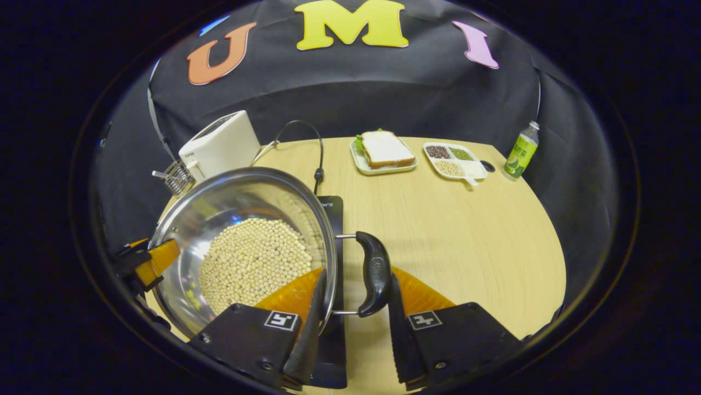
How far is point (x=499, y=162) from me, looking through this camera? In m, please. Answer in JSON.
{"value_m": 0.420}
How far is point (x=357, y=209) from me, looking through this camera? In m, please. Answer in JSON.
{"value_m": 0.327}
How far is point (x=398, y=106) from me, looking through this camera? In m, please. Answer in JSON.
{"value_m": 0.516}
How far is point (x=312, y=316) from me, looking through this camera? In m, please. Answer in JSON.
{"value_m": 0.073}
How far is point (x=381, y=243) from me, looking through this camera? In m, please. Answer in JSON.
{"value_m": 0.140}
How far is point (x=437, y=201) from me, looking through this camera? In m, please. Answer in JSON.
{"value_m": 0.330}
